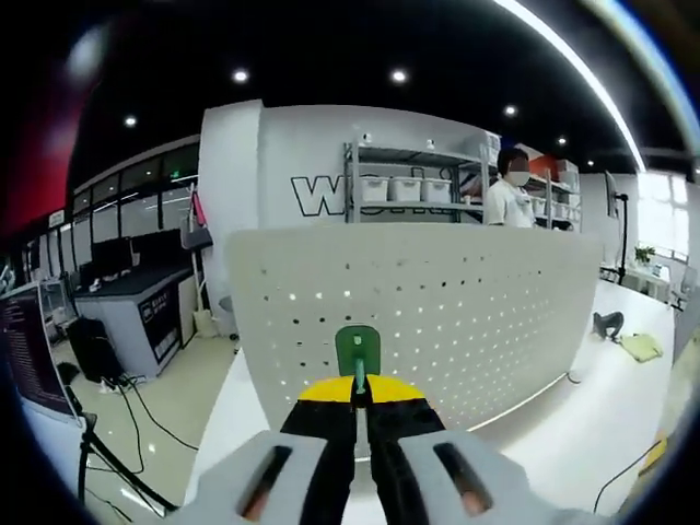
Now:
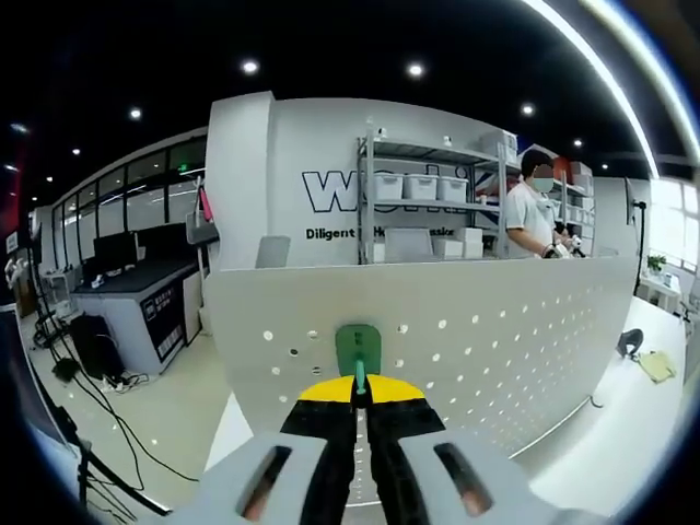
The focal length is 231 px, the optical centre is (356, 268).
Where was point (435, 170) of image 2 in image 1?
[420, 172]
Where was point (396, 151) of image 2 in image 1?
[381, 155]
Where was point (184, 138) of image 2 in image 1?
[176, 145]
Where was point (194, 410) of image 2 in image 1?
[191, 408]
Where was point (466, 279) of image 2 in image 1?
[387, 233]
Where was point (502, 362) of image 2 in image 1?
[435, 302]
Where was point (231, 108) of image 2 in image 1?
[223, 116]
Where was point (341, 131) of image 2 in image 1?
[328, 137]
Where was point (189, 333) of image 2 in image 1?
[185, 335]
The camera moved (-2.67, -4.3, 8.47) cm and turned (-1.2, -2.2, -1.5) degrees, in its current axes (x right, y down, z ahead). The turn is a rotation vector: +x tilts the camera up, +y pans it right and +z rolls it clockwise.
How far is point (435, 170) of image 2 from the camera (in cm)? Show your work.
Same point in image 1: (420, 172)
Lens distortion: too large to triangulate
Estimated depth ≈ 253.1 cm
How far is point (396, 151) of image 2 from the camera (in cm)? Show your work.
Same point in image 1: (381, 155)
Lens distortion: too large to triangulate
Estimated depth ≈ 212.4 cm
